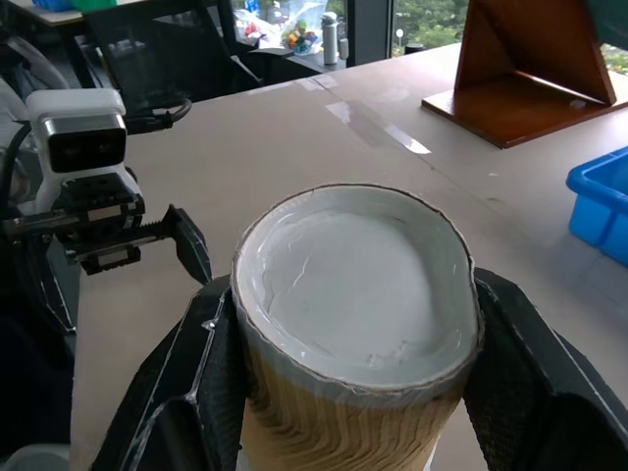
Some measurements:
From where the picture was taken, the spot at (491,17) is about 534 mm away.
The spot at (274,249) has a depth from the camera of 88 mm.
Of the spot at (90,444) and the spot at (277,406), the one nearer the lens is the spot at (277,406).
